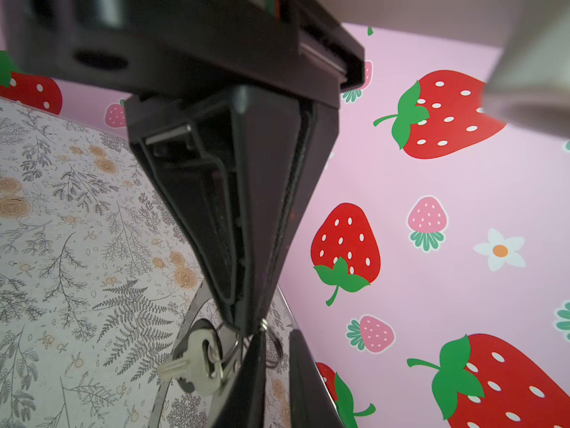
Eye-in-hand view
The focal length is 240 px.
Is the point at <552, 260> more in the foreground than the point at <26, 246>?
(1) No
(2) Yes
(1) No
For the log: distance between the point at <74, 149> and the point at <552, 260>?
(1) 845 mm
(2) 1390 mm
(1) 845 mm
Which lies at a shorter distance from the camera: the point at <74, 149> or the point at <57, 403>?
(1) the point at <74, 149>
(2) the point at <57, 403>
(2) the point at <57, 403>
